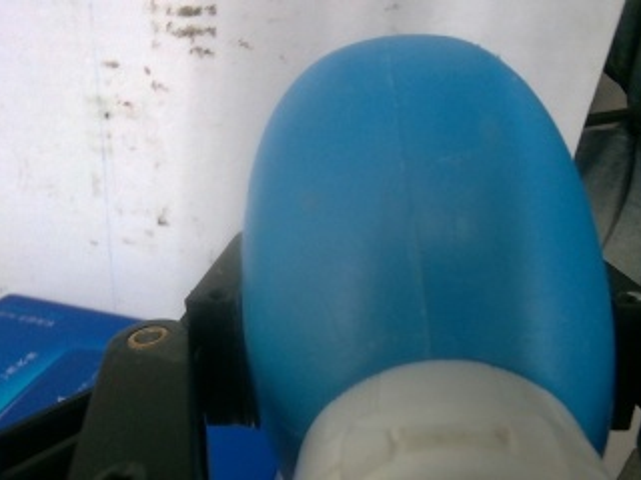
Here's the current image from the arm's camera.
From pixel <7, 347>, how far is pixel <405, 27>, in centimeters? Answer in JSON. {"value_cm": 32.0}
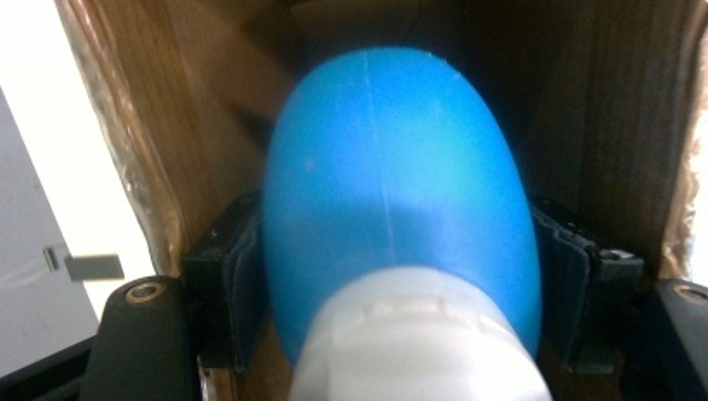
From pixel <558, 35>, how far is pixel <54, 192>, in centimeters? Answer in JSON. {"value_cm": 32.8}
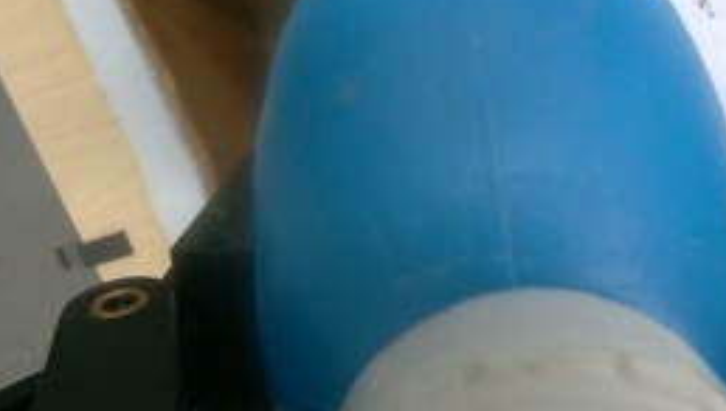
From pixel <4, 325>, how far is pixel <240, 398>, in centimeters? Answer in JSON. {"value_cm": 144.5}
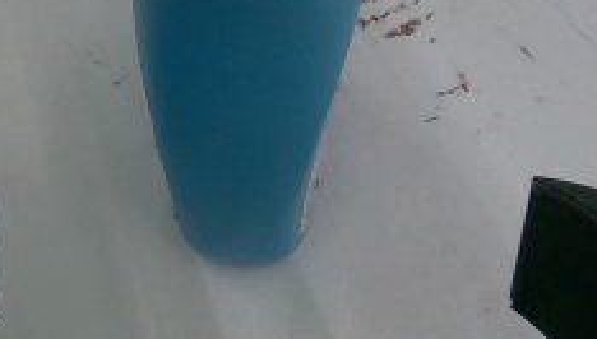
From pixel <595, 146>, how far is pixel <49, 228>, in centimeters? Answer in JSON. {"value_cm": 20.0}
